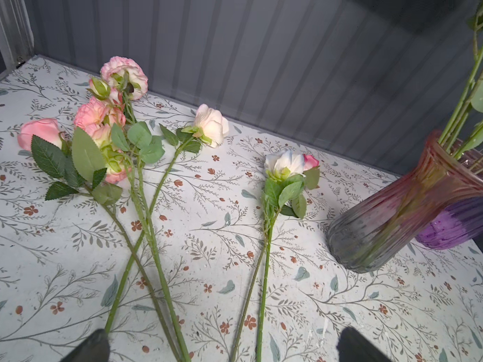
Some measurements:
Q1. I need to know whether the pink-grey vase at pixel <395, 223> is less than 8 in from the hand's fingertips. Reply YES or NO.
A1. NO

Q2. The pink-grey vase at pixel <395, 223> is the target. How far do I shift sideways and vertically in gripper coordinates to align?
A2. right by 9.8 in; down by 3.1 in

